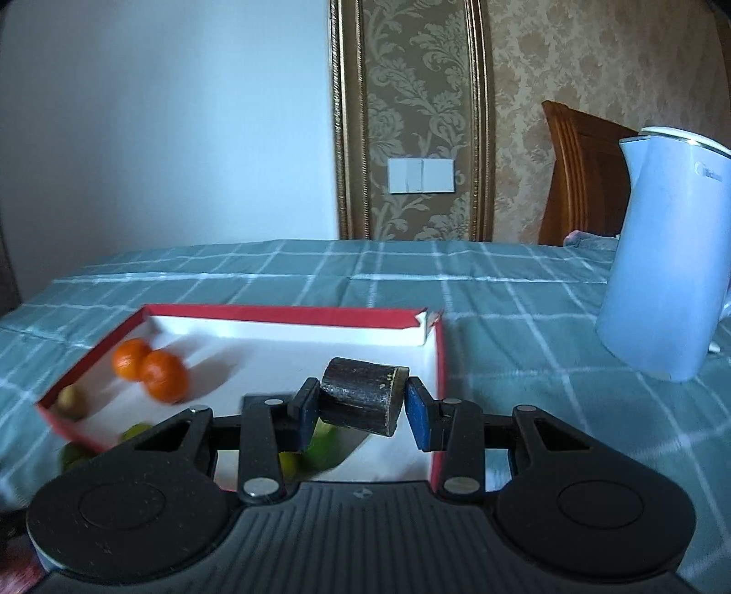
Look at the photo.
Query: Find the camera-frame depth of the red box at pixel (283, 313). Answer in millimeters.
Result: approx. 314 millimeters
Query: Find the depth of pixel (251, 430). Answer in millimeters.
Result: approx. 76 millimeters
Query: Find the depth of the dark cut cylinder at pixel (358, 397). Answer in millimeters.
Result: approx. 123 millimeters
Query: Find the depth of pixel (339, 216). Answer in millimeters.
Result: approx. 810 millimeters
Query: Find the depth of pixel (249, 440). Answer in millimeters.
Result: approx. 71 millimeters
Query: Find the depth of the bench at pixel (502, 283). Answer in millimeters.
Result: approx. 432 millimeters
